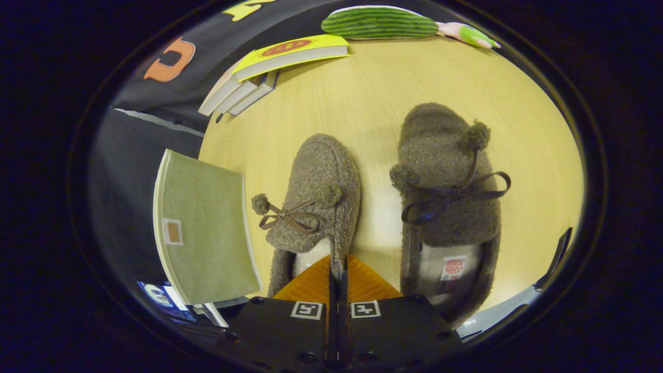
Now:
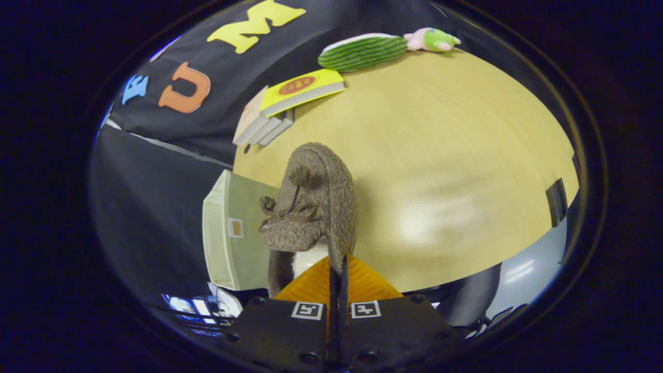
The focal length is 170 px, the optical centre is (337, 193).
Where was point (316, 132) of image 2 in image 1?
[300, 102]
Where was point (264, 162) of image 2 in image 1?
[232, 135]
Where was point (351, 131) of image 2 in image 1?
[345, 104]
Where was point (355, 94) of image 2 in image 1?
[361, 63]
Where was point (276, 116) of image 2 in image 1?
[252, 80]
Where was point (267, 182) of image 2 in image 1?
[228, 161]
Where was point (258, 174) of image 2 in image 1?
[223, 149]
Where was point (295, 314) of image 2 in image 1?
on the gripper
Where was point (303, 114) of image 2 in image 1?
[287, 80]
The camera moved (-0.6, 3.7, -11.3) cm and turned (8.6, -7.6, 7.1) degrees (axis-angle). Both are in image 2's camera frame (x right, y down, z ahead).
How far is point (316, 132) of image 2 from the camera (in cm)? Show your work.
Match in image 1: (300, 102)
Lens distortion: too large to triangulate
Depth: about 44.3 cm
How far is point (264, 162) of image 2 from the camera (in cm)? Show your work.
Match in image 1: (232, 135)
Lens distortion: too large to triangulate
Depth: about 56.3 cm
